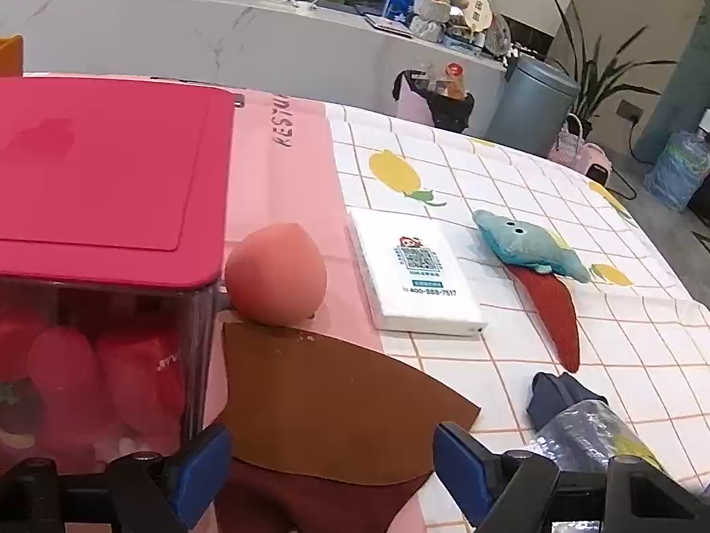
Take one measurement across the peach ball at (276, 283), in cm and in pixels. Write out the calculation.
Physical size ≈ 5.1 cm
Edge pixels: (276, 222), (276, 327)
Size in the image = 327 - 222 = 105 px
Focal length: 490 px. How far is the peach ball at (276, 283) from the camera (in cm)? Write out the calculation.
Depth = focal length · physical size / size in the image = 490 · 5.1 / 105 = 23.8 cm
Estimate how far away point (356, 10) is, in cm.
152.6
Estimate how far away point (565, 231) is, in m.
0.43
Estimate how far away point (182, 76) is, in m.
1.41
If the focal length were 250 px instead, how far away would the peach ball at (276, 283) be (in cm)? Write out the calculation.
Depth = focal length · physical size / size in the image = 250 · 5.1 / 105 = 12.1 cm
